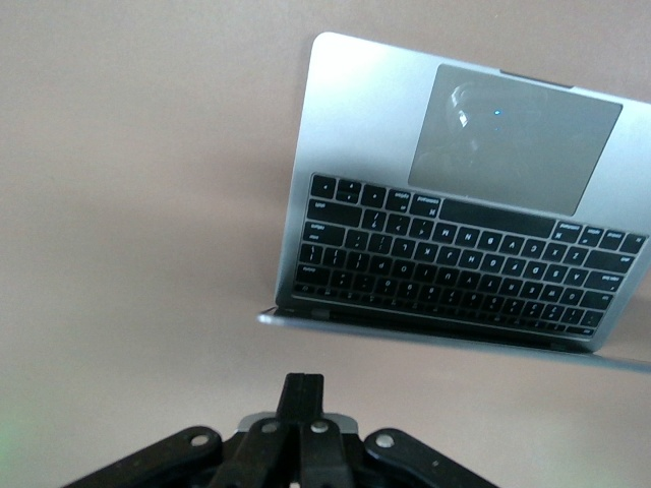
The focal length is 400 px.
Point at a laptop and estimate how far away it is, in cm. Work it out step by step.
Location: (469, 198)
Edge pixels: (447, 336), (497, 69)
Size in the image = sqrt((497 - 447)^2 + (336 - 69)^2) = 272 px
True size ≈ 21.6 cm
Depth = focal length * true size / size in the image = 400 * 21.6 / 272 = 31.8 cm
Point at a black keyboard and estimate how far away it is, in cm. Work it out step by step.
Location: (382, 248)
Edge pixels: (302, 234), (616, 290)
Size in the image = sqrt((616 - 302)^2 + (290 - 234)^2) = 319 px
True size ≈ 27.4 cm
Depth = focal length * true size / size in the image = 400 * 27.4 / 319 = 34.4 cm
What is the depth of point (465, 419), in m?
0.398
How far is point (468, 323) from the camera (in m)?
0.345
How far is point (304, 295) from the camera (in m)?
0.330
